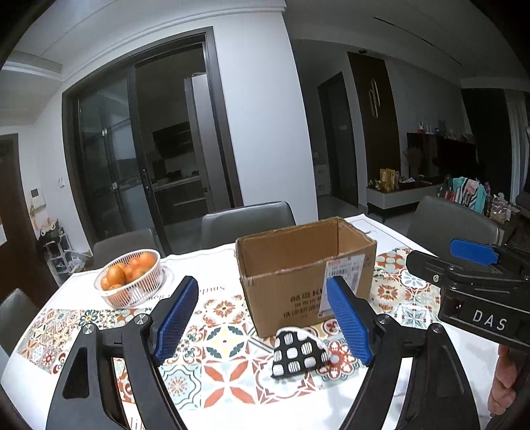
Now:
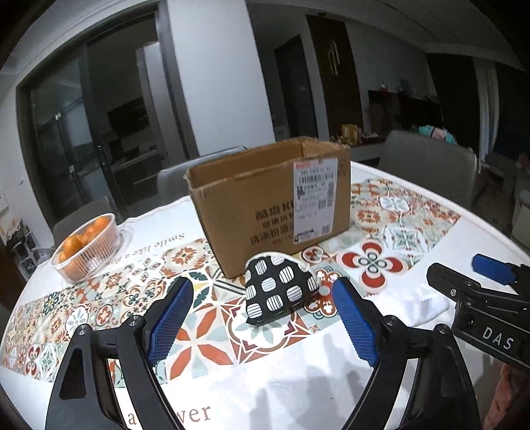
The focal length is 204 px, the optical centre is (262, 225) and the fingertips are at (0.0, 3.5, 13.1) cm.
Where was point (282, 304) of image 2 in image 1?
[299, 369]
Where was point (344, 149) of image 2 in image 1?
[371, 246]
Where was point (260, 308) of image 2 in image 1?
[283, 368]
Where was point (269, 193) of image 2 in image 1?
[303, 284]
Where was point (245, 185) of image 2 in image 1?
[285, 278]
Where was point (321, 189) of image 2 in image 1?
[347, 278]
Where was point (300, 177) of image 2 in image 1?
[330, 272]
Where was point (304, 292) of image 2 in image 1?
[317, 361]
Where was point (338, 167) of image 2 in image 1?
[364, 260]
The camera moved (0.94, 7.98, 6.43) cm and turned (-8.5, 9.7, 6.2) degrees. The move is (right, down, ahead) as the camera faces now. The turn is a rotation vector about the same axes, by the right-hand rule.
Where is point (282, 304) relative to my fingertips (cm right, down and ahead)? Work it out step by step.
In image 1: (299, 369)
Lens distortion: too large to triangulate
Depth ≈ 21.1 cm
Right of the camera ≈ 2.2 cm
Down from the camera ≈ 8.8 cm
Offset = (right, down, depth) - fingertips = (2.2, 8.8, 21.1) - (0.0, 3.5, 13.1) = (2.2, 5.3, 8.0) cm
Between the fingers? no
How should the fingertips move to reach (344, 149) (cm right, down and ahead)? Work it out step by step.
In image 1: (371, 246)
Lens distortion: too large to triangulate
Depth ≈ 26.3 cm
Right of the camera ≈ 11.9 cm
Down from the camera ≈ -10.9 cm
Offset = (right, down, depth) - fingertips = (11.9, -10.9, 26.3) - (0.0, 3.5, 13.1) = (11.9, -14.4, 13.2) cm
Between the fingers? no
